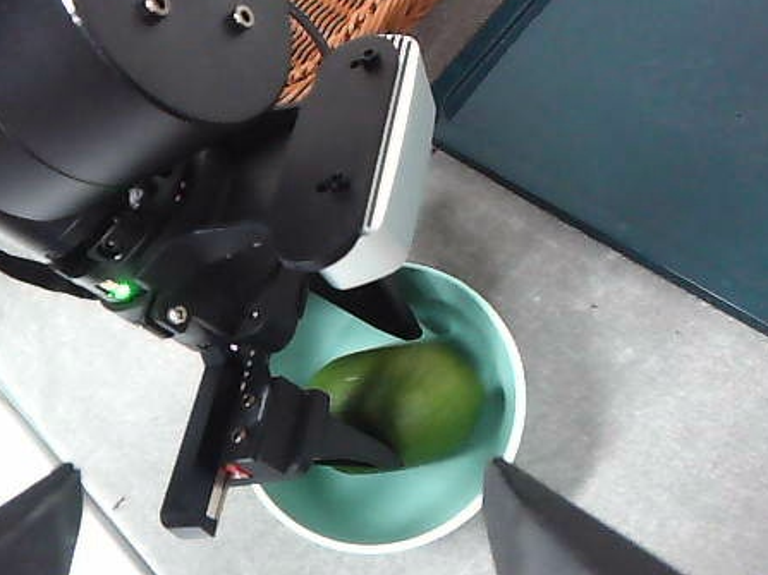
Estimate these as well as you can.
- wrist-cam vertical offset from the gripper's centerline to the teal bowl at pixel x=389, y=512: Down 12.9 cm
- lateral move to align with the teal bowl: Right 4.4 cm
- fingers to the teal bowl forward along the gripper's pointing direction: 16.7 cm
